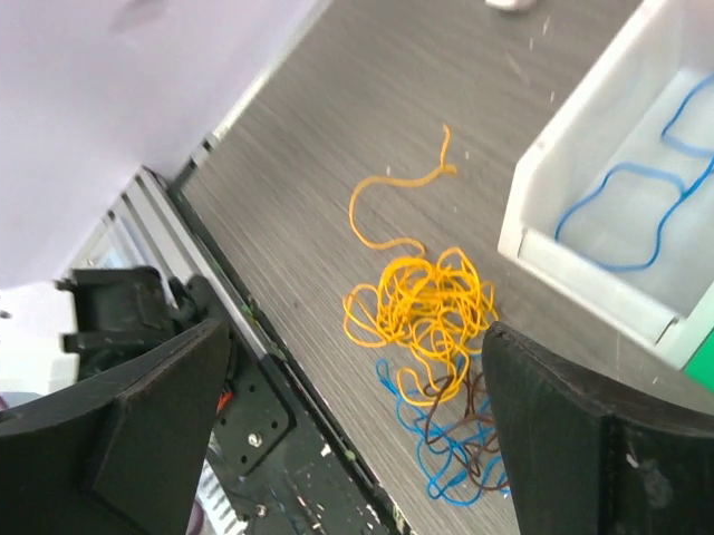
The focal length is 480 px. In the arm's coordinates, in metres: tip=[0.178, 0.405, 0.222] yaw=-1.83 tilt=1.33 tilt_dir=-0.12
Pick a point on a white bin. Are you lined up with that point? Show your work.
White bin: pixel (687, 39)
Spot straight below the gripper: (510, 412)
Gap right in the image ≈ 0.143 m
Gap up in the image ≈ 0.201 m
Image right, in the arm's axes = (cos(yaw), sin(yaw)) = (cos(-1.83), sin(-1.83)) = (-0.256, -0.967)
Image up, in the arm's axes = (-sin(yaw), cos(yaw)) = (0.967, -0.256)
Move = gap right * image right + gap up * image up = 0.143 * (-0.256, -0.967) + 0.201 * (0.967, -0.256) = (0.158, -0.190) m
New position = tip + move = (0.178, 0.405) + (0.158, -0.190) = (0.336, 0.215) m
Length of the move = sqrt(0.158^2 + (-0.190)^2) = 0.247 m
Lined up (within 0.02 m)? 0.247 >= 0.02, so no
